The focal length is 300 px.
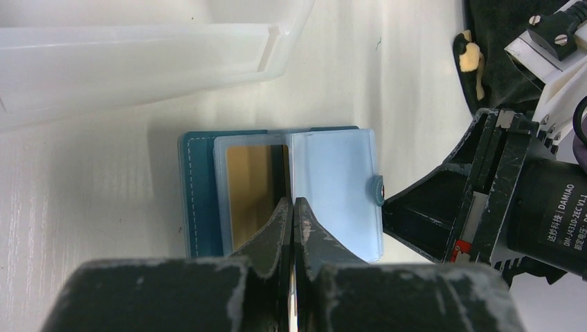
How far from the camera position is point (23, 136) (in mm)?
103

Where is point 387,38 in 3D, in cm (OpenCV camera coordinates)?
(8.6, -12.4, 28.7)

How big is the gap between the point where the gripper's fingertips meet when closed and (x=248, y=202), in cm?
2.6

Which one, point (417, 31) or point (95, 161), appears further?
point (417, 31)

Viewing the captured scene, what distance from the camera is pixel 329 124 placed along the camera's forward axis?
0.723ft

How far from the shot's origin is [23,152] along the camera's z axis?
0.338 ft

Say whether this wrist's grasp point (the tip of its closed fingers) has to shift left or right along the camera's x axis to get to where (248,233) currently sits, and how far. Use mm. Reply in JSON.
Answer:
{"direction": "left", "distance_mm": 24}

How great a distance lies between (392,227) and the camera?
0.741ft

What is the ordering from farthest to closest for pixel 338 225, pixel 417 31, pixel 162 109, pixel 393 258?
pixel 417 31
pixel 393 258
pixel 338 225
pixel 162 109

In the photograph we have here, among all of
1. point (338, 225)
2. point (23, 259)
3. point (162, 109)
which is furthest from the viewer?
point (338, 225)

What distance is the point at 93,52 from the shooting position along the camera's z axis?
3.28 inches

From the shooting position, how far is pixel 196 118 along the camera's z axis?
5.85 inches

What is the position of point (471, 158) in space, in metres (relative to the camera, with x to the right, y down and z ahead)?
(0.109, -0.006, 0.186)

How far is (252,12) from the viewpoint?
0.569ft

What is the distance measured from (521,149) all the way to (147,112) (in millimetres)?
182

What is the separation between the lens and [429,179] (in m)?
0.205

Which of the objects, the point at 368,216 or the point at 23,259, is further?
the point at 368,216

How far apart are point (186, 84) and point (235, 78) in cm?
2.4

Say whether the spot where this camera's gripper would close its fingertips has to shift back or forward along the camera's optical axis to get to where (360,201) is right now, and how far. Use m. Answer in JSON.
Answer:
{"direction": "forward", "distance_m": 0.067}

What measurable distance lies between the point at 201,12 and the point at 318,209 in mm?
130

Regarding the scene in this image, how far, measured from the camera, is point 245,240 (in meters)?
0.155

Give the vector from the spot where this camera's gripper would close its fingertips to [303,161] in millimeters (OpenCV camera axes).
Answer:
(5, -22, 35)

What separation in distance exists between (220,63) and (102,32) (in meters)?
0.044

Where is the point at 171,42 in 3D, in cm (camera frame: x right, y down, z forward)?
(-4.2, -4.1, 9.8)

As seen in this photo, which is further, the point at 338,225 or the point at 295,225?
the point at 338,225

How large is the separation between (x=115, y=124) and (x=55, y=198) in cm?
3.5

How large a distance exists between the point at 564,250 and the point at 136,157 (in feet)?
0.671
